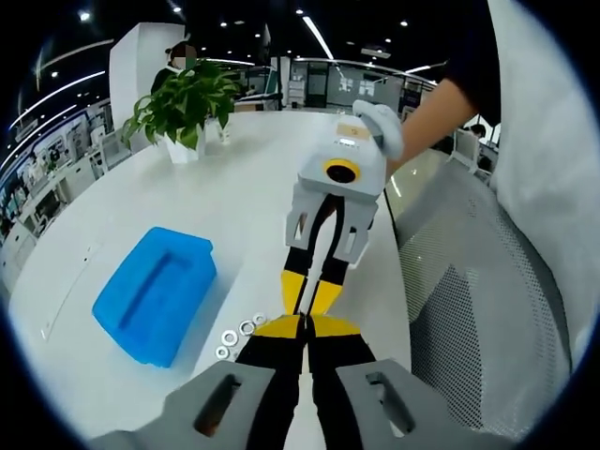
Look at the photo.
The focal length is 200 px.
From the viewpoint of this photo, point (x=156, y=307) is 0.189 metres away.
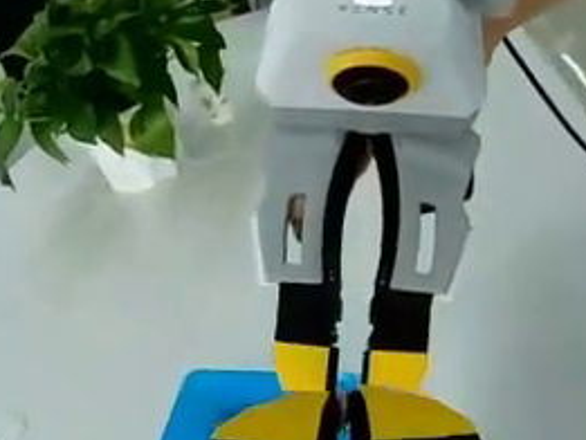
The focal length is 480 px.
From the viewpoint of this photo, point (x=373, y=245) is 0.436 metres away.
